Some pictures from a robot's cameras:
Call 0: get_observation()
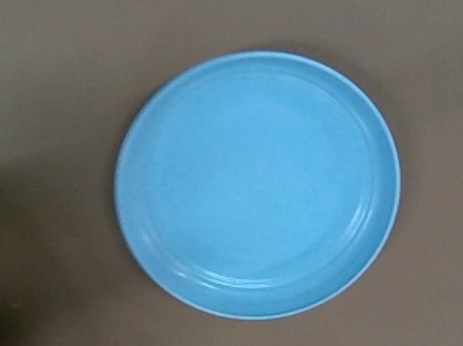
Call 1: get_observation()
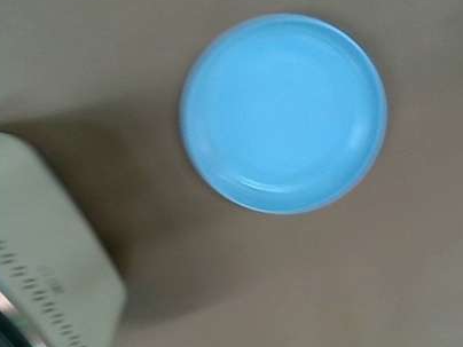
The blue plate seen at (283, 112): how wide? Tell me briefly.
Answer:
Maybe 205 mm.
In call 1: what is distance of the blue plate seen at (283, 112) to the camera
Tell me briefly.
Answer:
Somewhere near 450 mm.
